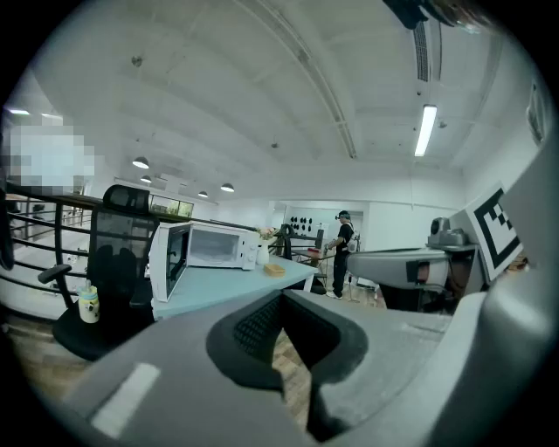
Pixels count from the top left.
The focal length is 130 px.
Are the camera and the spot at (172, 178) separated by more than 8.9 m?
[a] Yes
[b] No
[b] No
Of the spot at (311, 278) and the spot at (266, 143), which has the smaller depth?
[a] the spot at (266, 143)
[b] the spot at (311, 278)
[b] the spot at (311, 278)
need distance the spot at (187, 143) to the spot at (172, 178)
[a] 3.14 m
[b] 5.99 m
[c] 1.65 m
[c] 1.65 m
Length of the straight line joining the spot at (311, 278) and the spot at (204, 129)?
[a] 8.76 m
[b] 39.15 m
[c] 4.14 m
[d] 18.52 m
[c] 4.14 m
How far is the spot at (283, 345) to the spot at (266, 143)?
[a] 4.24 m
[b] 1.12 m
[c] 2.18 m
[a] 4.24 m
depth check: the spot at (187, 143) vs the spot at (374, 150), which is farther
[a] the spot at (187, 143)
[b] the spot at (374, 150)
[a] the spot at (187, 143)
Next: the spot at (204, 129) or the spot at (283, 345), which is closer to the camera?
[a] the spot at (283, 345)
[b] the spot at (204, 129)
[a] the spot at (283, 345)
